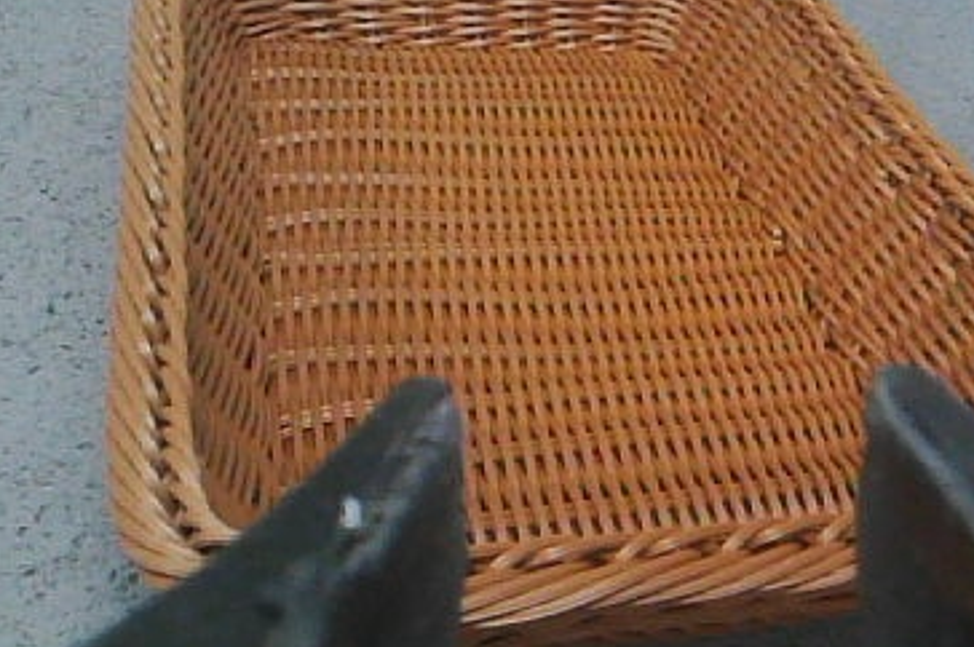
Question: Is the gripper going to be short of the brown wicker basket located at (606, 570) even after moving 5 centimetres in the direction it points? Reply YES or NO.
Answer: YES

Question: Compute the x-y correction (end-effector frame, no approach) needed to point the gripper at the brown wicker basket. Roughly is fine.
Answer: Left: 1 centimetre / down: 9 centimetres

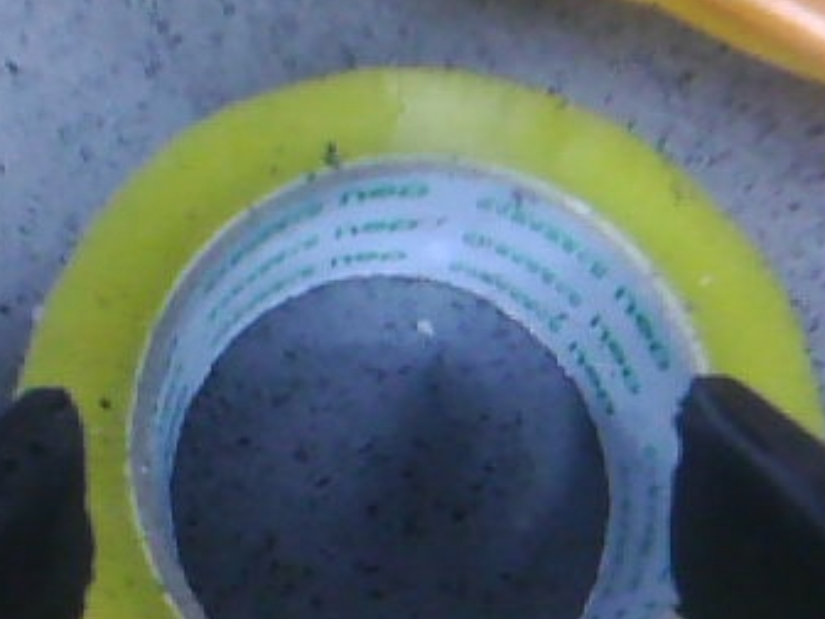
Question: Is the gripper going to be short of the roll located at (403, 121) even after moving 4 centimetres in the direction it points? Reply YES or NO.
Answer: YES

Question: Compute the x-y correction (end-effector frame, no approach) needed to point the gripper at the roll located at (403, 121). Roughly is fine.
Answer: Right: 0 centimetres / up: 2 centimetres

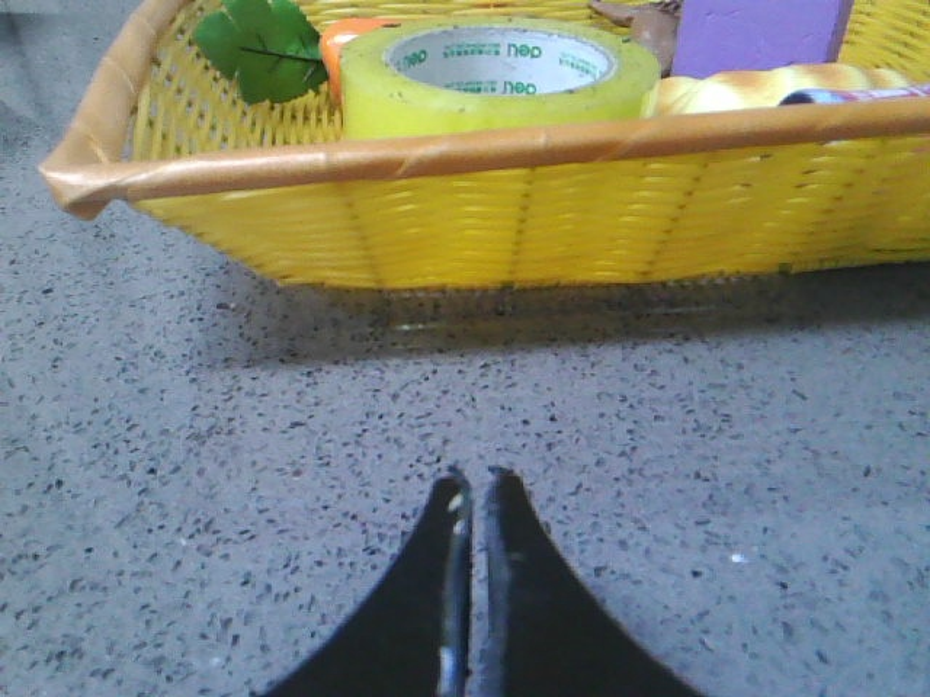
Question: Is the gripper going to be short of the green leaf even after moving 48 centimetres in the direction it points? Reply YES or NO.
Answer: NO

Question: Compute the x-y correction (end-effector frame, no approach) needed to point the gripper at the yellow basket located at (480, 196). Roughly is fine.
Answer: Right: 0 centimetres / up: 4 centimetres

